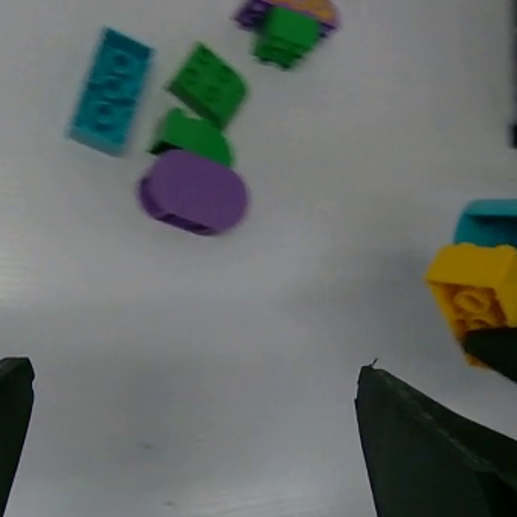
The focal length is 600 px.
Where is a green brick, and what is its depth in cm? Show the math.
Location: (206, 83)
Endpoints: (181, 65), (238, 108)
Apparent size = √((238 - 181)² + (108 - 65)²) = 71 px
True size ≈ 4.4 cm
Depth = focal length × true size / apparent size = 600 × 4.4 / 71 = 37.2 cm
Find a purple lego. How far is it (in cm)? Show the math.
Location: (195, 195)
Endpoints: (144, 175), (244, 212)
Apparent size = √((244 - 144)² + (212 - 175)²) = 107 px
True size ≈ 6.3 cm
Depth = focal length × true size / apparent size = 600 × 6.3 / 107 = 35.3 cm
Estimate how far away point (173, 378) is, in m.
0.374
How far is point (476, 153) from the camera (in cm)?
46.6
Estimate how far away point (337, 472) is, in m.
0.417
